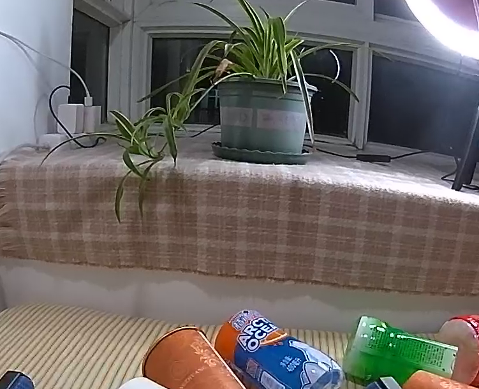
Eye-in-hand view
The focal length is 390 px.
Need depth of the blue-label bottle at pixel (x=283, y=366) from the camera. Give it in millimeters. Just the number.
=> 317
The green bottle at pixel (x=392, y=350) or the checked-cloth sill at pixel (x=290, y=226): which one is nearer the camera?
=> green bottle
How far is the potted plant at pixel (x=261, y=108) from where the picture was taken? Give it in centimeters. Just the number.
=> 53.9
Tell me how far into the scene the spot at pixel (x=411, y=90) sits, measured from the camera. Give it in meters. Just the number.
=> 1.195
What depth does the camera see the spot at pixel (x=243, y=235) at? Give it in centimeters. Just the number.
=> 47.2
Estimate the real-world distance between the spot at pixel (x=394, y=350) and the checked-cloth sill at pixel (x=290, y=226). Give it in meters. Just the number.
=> 0.189
